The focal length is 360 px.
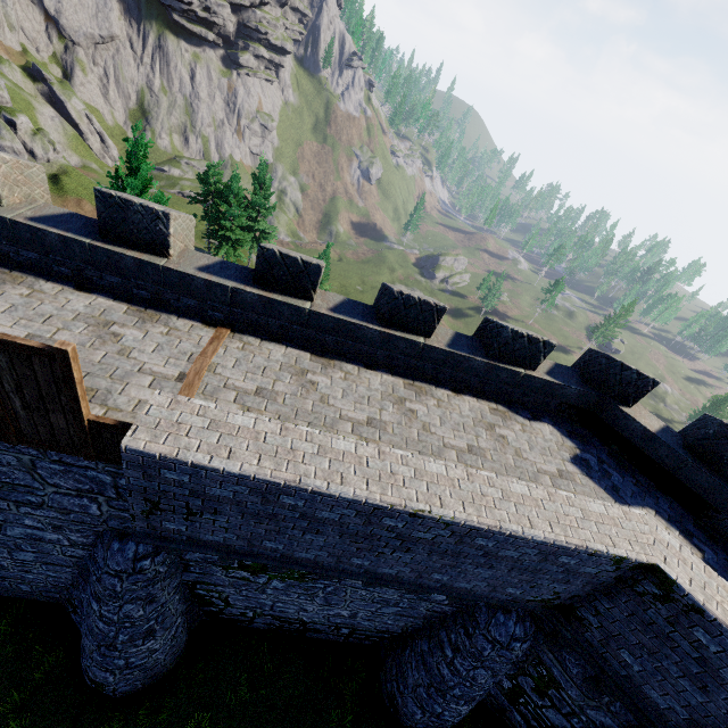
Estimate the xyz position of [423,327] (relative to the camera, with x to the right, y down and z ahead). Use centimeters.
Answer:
(136, -84, 831)

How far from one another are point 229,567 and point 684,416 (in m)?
100

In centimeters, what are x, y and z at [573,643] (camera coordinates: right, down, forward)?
(427, 569, 741)

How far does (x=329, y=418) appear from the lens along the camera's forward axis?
281 inches

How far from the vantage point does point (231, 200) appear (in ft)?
124

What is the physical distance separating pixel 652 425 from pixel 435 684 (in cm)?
841

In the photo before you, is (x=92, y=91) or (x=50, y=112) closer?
(x=50, y=112)

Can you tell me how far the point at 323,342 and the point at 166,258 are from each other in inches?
143

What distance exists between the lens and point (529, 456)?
8.29 meters

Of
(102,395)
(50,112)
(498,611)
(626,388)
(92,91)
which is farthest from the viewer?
(92,91)

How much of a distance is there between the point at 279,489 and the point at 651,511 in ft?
28.1

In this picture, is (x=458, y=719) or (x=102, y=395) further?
(x=458, y=719)

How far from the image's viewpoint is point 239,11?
67000mm

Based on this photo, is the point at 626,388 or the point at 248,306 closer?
the point at 248,306

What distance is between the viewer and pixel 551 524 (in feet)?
18.7

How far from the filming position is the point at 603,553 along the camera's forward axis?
570 centimetres

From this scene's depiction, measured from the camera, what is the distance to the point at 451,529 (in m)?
5.39

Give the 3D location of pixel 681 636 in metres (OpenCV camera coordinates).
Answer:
(5.14, 4.40, 5.88)

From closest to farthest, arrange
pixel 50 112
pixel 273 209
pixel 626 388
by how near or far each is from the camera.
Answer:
pixel 626 388
pixel 273 209
pixel 50 112

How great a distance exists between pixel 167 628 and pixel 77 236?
8.59 meters

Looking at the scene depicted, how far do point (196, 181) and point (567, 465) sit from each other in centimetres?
7699

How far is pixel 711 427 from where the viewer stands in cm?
831

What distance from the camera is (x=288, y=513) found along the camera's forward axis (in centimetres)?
529
